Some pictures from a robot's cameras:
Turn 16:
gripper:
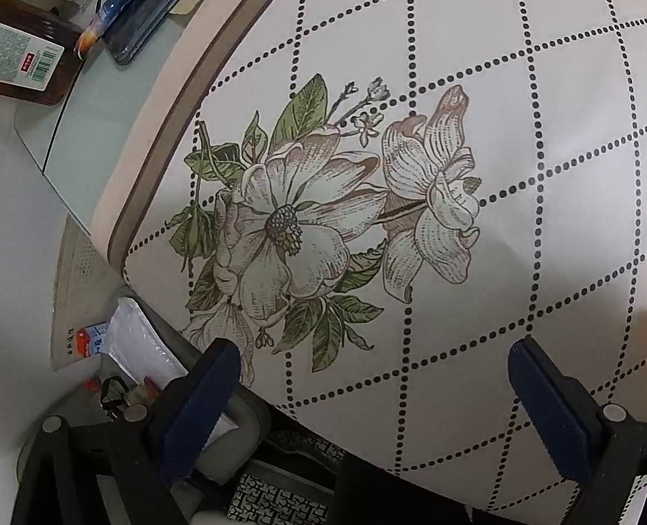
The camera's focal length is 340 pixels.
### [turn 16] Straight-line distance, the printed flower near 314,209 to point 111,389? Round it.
69 centimetres

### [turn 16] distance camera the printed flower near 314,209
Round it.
16 centimetres

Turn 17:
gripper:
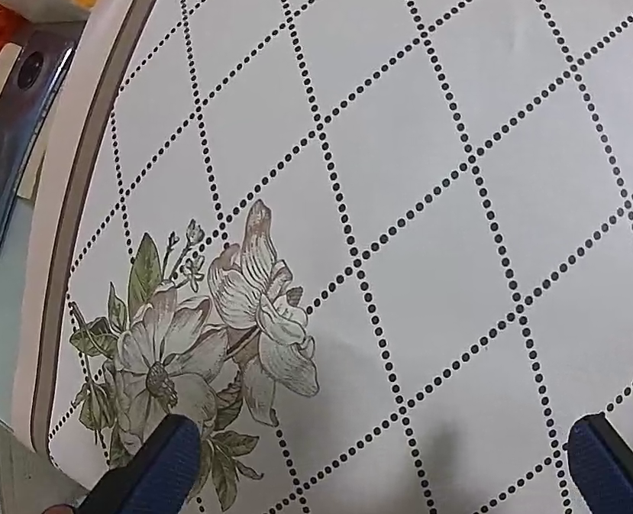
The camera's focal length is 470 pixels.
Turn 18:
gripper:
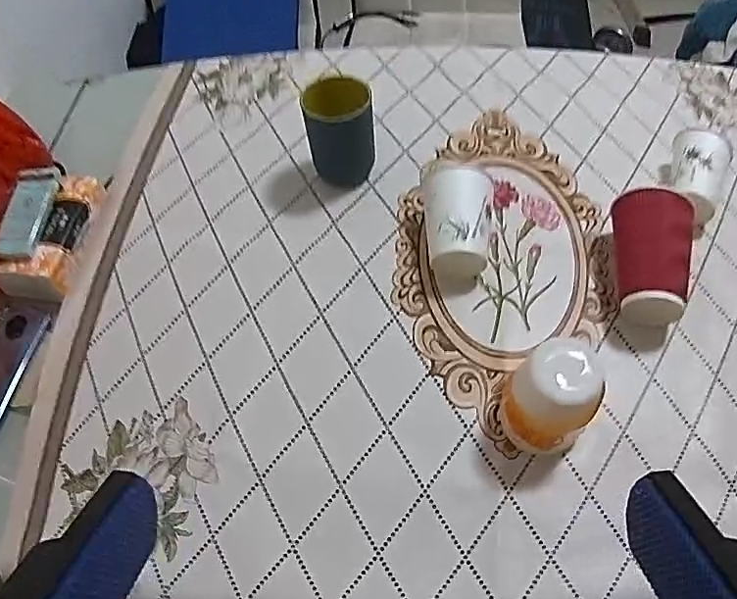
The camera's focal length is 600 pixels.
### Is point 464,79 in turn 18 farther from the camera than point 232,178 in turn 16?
Yes

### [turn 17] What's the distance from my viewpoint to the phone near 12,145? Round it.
28 centimetres

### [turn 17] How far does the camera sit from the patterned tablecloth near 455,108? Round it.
19 centimetres

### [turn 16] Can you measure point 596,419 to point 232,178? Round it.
18 centimetres

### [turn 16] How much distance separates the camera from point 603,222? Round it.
12 centimetres

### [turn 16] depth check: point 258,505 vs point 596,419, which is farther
Point 258,505

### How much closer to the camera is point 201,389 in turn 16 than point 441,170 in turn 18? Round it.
47 centimetres

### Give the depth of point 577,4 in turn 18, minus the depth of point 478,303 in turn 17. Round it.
158 centimetres

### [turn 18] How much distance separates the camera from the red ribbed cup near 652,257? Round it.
50 centimetres

